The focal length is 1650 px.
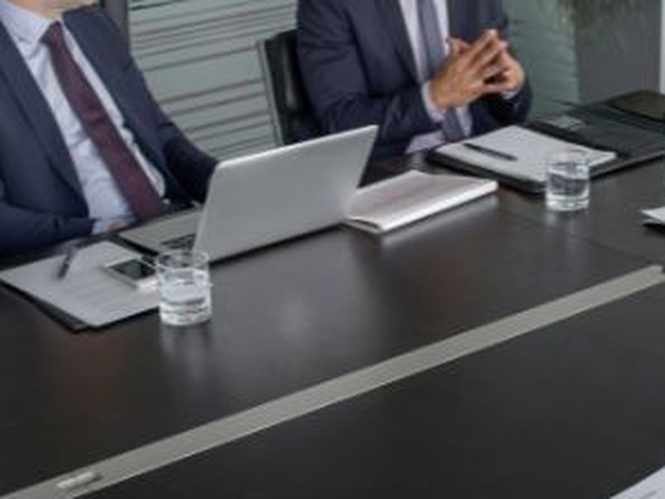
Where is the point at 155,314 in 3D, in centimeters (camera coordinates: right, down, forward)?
(-29, 11, 281)

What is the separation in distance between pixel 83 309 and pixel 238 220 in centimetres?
34

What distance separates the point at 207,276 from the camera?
2778 millimetres

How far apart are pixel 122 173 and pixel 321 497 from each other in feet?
5.74

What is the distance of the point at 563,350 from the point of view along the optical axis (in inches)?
102

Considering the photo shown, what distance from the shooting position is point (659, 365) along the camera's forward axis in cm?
251

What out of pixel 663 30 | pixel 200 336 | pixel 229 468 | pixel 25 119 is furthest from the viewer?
pixel 663 30

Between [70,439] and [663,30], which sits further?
[663,30]

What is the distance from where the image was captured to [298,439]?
7.66ft

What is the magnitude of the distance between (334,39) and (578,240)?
123 cm

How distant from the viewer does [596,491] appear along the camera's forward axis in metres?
2.15

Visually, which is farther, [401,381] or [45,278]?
[45,278]

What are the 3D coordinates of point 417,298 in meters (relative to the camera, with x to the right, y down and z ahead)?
(0.15, 0.08, 2.82)

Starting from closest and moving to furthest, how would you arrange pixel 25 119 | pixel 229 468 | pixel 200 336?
1. pixel 229 468
2. pixel 200 336
3. pixel 25 119

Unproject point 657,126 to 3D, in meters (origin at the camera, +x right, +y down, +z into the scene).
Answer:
(0.74, -0.28, 3.70)

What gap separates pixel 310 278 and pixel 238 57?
2.75 m

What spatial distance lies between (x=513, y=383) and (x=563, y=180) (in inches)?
32.7

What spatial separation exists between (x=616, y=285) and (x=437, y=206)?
0.51 metres

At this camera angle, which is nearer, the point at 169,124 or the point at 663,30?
the point at 169,124

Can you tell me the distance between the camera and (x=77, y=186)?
12.1 ft

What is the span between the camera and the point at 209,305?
2785 millimetres

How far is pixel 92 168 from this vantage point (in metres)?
3.79

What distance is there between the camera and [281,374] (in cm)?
255
